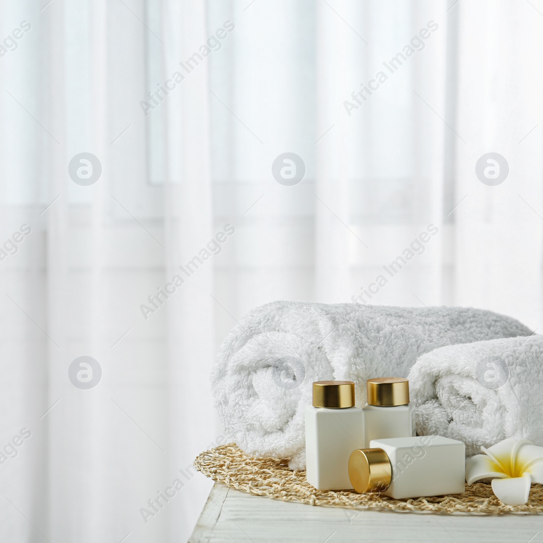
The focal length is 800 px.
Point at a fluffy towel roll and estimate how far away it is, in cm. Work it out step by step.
Position in the image: (324, 352)
Edges: (214, 396), (512, 318)
Span in the image = √((512 - 214)² + (396 - 318)²) = 308 px
Physical span ≈ 25.4 cm
Depth = focal length × physical span / span in the image = 800 × 25.4 / 308 = 66.0 cm
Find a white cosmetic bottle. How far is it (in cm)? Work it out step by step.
Position in the image: (409, 467)
Edges: (348, 469), (463, 465)
Span in the image = √((463 - 348)² + (469 - 465)²) = 115 px
Physical span ≈ 8.0 cm
Depth = focal length × physical span / span in the image = 800 × 8.0 / 115 = 55.7 cm
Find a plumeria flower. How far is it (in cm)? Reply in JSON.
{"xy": [515, 469], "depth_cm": 56.0}
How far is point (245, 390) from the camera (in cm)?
66.9
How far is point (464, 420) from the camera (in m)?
0.605
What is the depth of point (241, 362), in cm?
66.7
